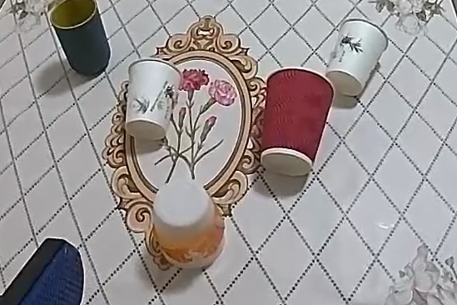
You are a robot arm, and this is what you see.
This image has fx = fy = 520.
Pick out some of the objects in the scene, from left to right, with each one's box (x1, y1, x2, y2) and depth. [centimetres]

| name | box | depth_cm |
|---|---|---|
| white paper cup | [125, 59, 180, 142] | 64.7 |
| orange and white cup | [152, 176, 225, 268] | 49.3 |
| red paper cup | [261, 68, 334, 177] | 61.3 |
| white paper cup | [325, 19, 388, 97] | 67.8 |

